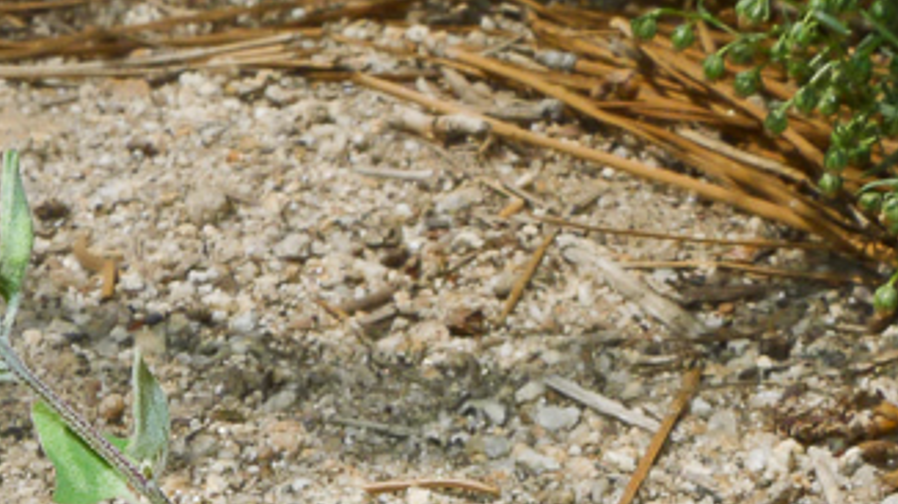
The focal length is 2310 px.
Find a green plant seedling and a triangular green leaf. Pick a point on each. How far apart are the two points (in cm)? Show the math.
Green plant seedling: at (56, 414), depth ~ 26.3 cm
Triangular green leaf: at (12, 240), depth ~ 26.3 cm
Gap across the image ~ 2.0 cm
Depth gap = 26.3 - 26.3 = 0.0 cm
Total distance = sqrt(gap across the image**2 + depth gap**2) = sqrt(2.0**2 + 0.0**2) = 2.0 cm
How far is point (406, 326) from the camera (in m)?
0.408
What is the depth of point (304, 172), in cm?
44.5
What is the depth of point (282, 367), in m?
0.398
